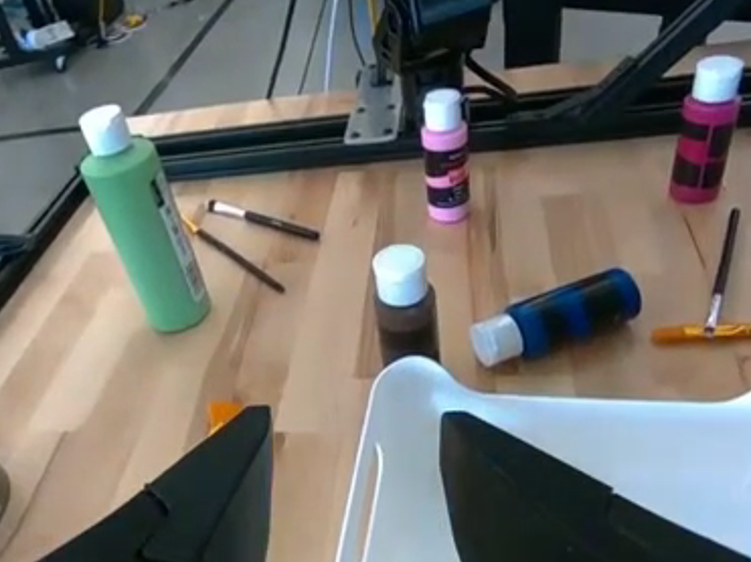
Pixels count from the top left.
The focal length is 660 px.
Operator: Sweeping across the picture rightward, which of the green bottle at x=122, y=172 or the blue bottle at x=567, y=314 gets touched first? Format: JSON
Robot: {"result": "the green bottle"}
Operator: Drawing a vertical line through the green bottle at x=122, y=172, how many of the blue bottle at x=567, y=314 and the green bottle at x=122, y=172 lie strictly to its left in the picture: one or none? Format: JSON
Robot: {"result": "none"}
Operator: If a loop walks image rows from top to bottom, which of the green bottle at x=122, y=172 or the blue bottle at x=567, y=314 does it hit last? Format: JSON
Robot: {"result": "the blue bottle"}
